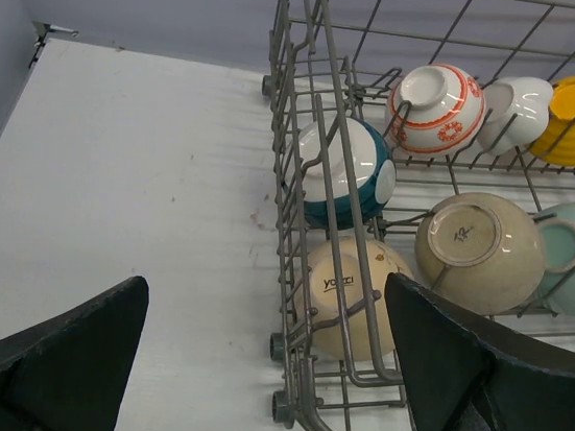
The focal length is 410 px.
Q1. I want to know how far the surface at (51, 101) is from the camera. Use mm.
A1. 408

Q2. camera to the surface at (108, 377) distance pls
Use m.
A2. 0.113

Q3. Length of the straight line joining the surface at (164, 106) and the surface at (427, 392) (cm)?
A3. 39.0

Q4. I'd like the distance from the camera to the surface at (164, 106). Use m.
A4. 0.423

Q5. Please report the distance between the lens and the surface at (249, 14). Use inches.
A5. 16.7

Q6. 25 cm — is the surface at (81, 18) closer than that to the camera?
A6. no

